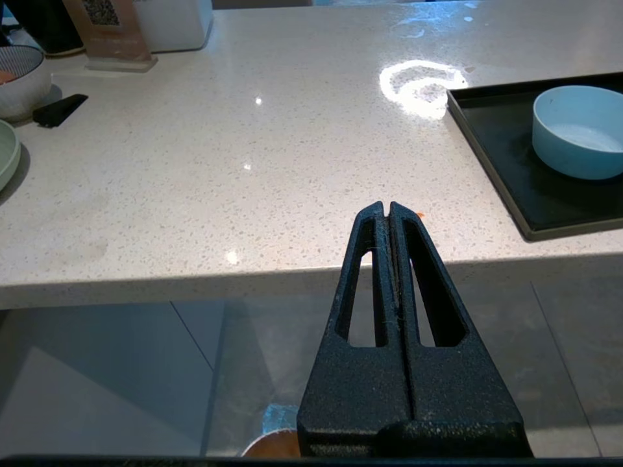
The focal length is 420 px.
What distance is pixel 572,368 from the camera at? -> approximately 108.7 cm
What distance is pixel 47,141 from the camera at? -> approximately 53.9 cm
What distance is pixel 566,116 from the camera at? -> approximately 46.1 cm
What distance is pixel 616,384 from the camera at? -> approximately 104.5 cm
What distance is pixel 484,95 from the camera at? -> approximately 53.0 cm
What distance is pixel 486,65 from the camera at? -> approximately 60.3 cm
